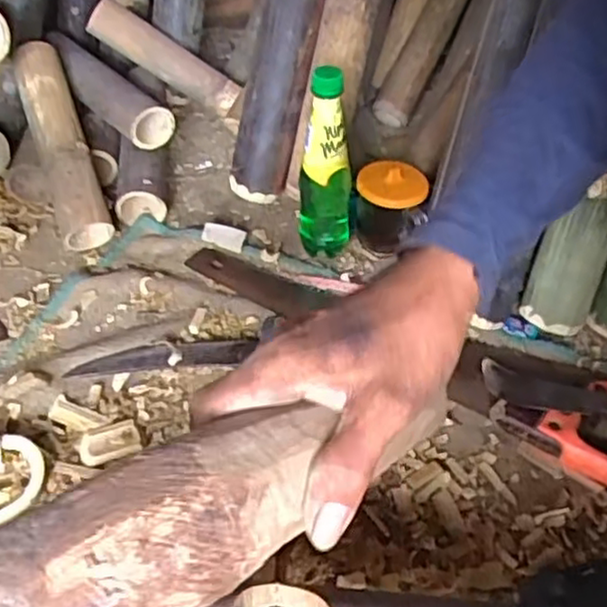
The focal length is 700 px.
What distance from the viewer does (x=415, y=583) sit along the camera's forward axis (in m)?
0.515

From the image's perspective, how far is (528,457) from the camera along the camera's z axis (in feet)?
2.011

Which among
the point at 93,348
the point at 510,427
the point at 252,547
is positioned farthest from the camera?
the point at 93,348

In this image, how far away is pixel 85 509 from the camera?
0.289 meters

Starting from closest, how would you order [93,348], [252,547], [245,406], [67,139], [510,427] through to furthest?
[252,547]
[245,406]
[510,427]
[93,348]
[67,139]

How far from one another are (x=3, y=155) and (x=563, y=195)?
71.7cm

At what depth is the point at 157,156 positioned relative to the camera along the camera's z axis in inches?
32.74

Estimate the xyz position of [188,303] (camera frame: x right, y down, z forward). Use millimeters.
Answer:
(-118, -1, 728)

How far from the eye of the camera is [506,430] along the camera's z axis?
0.620 meters

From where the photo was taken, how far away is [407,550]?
542mm

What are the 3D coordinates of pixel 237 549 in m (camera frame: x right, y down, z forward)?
(-0.027, 0.101, 0.298)

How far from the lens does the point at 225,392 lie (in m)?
0.334

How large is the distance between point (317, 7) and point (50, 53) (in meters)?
0.335

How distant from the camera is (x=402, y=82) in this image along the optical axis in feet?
3.088

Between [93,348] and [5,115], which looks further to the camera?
[5,115]

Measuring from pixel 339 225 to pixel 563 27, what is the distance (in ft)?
1.431

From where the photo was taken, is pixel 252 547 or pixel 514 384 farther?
pixel 514 384

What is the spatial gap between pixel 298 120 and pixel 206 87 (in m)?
0.204

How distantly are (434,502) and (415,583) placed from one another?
8.0 cm

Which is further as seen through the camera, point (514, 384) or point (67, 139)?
point (67, 139)

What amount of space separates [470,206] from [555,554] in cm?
34.4

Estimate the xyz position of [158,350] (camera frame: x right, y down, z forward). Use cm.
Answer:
(-13.7, 4.4, 67.4)

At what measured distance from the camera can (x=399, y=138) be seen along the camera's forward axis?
38.11 inches
